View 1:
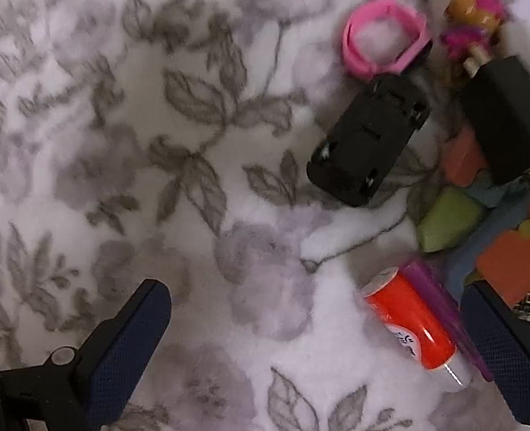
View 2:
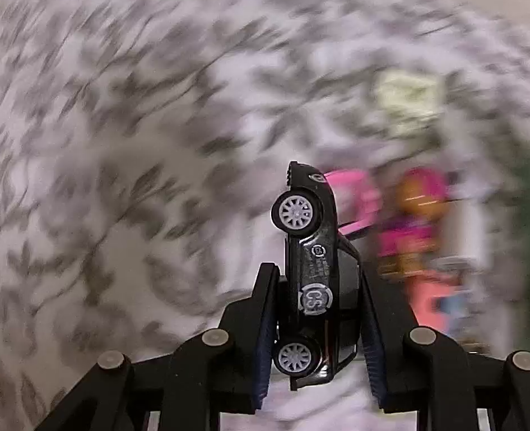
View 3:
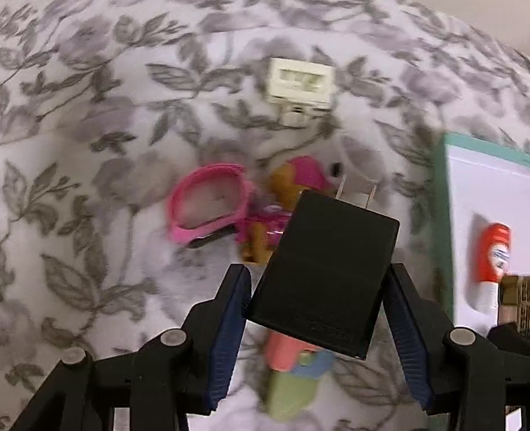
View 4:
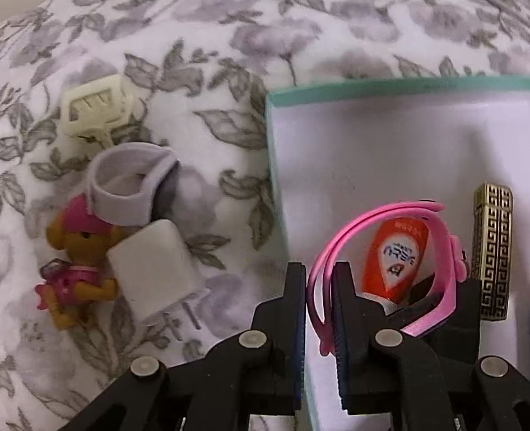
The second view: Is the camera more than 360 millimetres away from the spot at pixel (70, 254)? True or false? false
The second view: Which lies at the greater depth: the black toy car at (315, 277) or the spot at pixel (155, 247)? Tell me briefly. The spot at pixel (155, 247) is further away.
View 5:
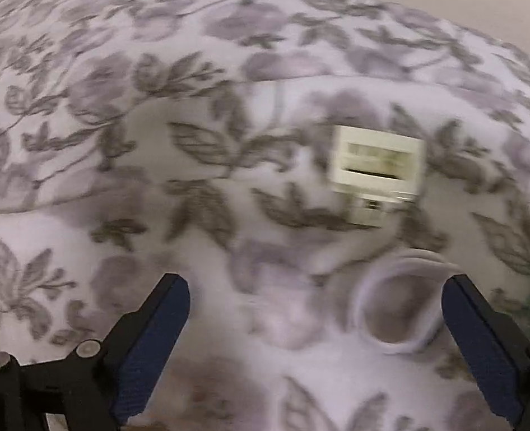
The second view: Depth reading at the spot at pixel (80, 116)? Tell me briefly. 286 millimetres.
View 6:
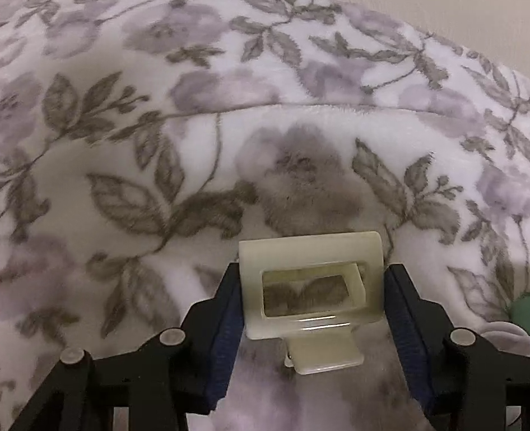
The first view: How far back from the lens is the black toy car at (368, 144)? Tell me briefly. 151 millimetres from the camera.
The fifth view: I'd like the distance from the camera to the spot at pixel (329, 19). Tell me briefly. 271 millimetres or so.
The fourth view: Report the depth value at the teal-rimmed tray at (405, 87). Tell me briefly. 191 millimetres from the camera.
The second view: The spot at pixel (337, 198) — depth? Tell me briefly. The camera is 249 millimetres from the spot at pixel (337, 198).
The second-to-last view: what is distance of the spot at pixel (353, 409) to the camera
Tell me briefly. Depth: 153 millimetres.
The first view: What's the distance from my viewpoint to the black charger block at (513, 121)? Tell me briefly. Roughly 111 millimetres.
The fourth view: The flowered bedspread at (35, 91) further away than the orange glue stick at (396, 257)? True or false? true
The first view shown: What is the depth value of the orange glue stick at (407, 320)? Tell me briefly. About 138 millimetres.
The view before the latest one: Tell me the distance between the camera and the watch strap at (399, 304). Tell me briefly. 173 millimetres, roughly.
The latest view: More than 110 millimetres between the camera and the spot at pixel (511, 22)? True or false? true
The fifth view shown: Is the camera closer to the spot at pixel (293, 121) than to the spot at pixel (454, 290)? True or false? false
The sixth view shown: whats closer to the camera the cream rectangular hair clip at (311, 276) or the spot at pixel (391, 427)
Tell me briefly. the cream rectangular hair clip at (311, 276)
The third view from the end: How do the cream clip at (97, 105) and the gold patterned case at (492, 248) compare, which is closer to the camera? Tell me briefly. The gold patterned case, I think.
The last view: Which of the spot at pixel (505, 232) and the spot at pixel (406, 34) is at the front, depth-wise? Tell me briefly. The spot at pixel (505, 232), by the look of it.
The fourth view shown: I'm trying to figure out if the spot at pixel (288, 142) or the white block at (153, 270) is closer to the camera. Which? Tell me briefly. That's the white block at (153, 270).
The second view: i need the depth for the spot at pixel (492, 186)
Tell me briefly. That's 247 millimetres.
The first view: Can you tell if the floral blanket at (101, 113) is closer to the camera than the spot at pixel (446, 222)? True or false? false
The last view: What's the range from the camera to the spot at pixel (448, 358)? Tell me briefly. Somewhere near 67 millimetres.
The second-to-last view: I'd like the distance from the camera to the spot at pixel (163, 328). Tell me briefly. Somewhere near 96 millimetres.
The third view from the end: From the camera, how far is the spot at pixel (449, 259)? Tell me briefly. The depth is 114 millimetres.
